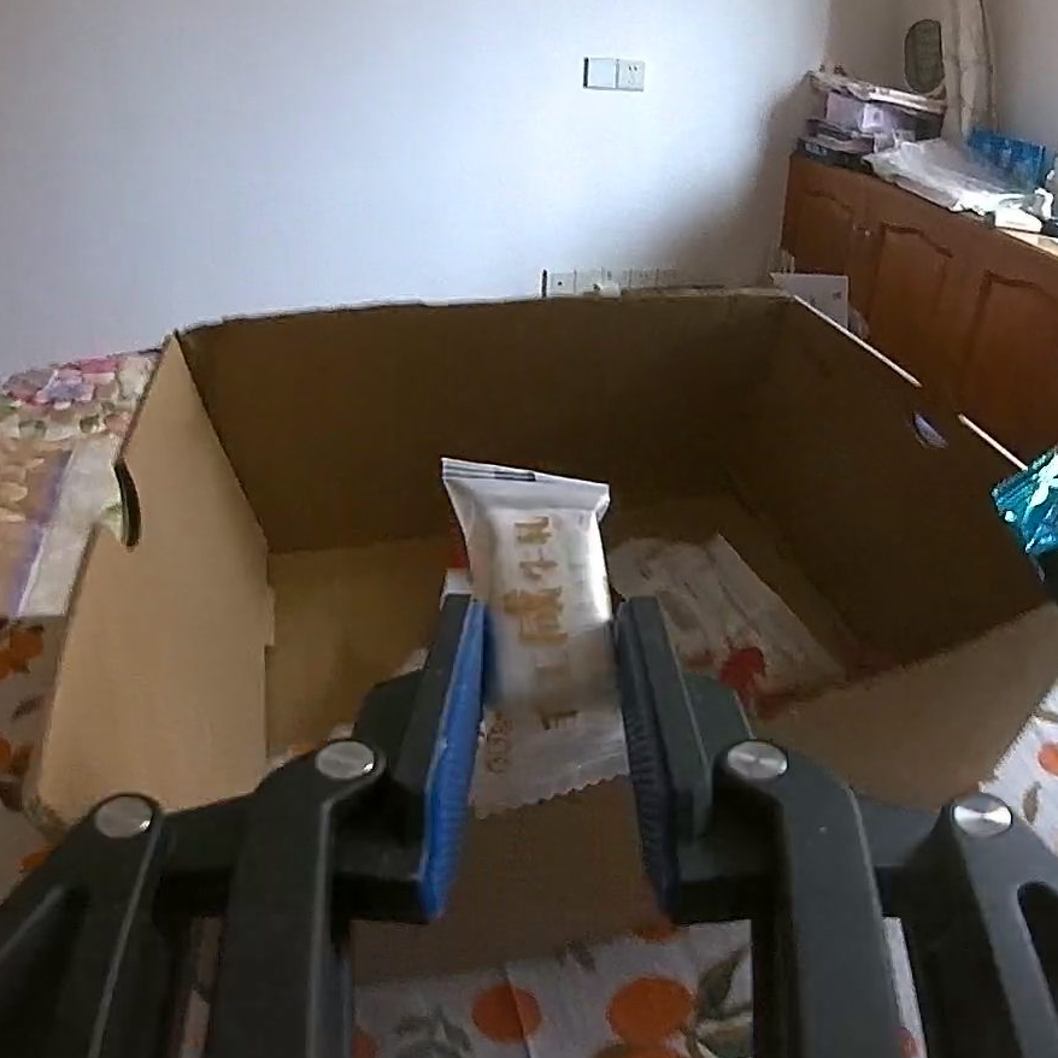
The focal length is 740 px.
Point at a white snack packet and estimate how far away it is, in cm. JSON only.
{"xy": [542, 595], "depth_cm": 12.5}
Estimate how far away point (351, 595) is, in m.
0.334
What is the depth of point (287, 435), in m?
0.327
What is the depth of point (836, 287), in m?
1.899
